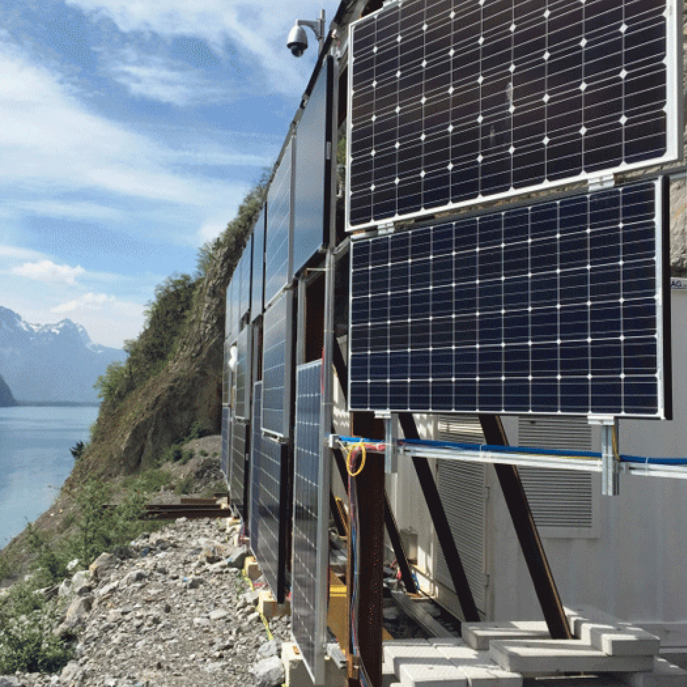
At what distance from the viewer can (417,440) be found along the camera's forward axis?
5.13 meters

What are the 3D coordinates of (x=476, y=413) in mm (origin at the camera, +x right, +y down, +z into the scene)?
(799, 423, 4446)

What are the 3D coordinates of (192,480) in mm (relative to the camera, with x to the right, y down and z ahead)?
(-5456, 4930, 26355)

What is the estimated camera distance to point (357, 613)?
17.1 feet

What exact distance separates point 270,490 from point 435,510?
8.41ft

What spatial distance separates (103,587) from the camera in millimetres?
11587

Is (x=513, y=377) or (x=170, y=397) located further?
(x=170, y=397)

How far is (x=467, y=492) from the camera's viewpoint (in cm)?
827

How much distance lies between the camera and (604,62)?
3958 millimetres

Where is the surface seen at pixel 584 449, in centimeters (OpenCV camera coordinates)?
(263, 116, 812)

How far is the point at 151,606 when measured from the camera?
10.00m

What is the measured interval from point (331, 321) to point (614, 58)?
280cm

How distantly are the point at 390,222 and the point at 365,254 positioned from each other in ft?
0.98

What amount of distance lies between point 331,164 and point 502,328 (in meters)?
2.44

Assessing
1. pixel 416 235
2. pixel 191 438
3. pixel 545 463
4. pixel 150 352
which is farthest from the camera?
pixel 150 352

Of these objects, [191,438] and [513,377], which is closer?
[513,377]

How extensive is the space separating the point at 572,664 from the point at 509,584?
2.87 meters

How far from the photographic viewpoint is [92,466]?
3735 centimetres

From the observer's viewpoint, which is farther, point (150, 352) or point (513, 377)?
point (150, 352)

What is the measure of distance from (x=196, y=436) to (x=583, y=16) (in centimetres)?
3179

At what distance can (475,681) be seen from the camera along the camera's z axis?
4672mm

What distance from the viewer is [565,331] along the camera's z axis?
400 centimetres

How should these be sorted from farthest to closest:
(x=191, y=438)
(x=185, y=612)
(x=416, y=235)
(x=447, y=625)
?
(x=191, y=438) → (x=185, y=612) → (x=447, y=625) → (x=416, y=235)
